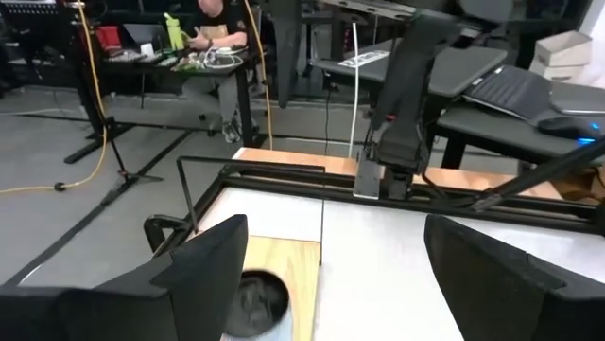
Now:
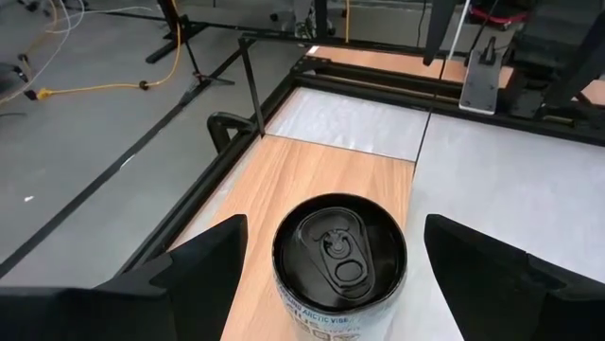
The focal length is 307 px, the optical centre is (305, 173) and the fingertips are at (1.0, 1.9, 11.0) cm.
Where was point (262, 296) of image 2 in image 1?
out of view
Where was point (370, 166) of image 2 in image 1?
[286, 248]
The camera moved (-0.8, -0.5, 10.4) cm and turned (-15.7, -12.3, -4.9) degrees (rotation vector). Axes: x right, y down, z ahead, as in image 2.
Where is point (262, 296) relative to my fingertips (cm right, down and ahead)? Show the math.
Same point in image 1: out of view, so can't triangulate
Estimated depth: about 27.1 cm
Right of the camera = (x - centre x) * depth / focal length = (262 - 305) * 27.1 / 307 = -3.8 cm
Down from the camera = (y - centre y) * depth / focal length = (296 - 173) * 27.1 / 307 = 10.9 cm
Offset = (right, down, depth) - fingertips = (-3.8, 10.9, 27.1) - (1.0, 1.9, 11.0) = (-4.8, 9.0, 16.1) cm
Would closing now pinch that exact spot? no
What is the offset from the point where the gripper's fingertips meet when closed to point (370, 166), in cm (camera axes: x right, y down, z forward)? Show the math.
Same point in image 1: (286, 248)
Lens distortion: small
Without the rotation = (286, 248) rotated by (15.7, 12.3, 4.9) degrees = (350, 163)
Parallax in x = 350 - 370 = -20 px
Pixels from centre = 350 - 305 = 45 px
Depth = (focal length * move right - pixels from centre * move ahead) / parallax = (307 * (-0.8) - 45 * 10.4) / (-20) = (-245.6 - 468) / (-20) = -713.6 / (-20) = 35.7 cm
Right of the camera = (x - centre x) * depth / focal length = (370 - 305) * 35.7 / 307 = 7.6 cm
Down from the camera = (y - centre y) * depth / focal length = (166 - 173) * 35.7 / 307 = -0.8 cm
Offset = (right, down, depth) - fingertips = (7.6, -0.8, 35.7) - (1.0, 1.9, 11.0) = (6.6, -2.7, 24.7) cm
Would closing now pinch that exact spot? no
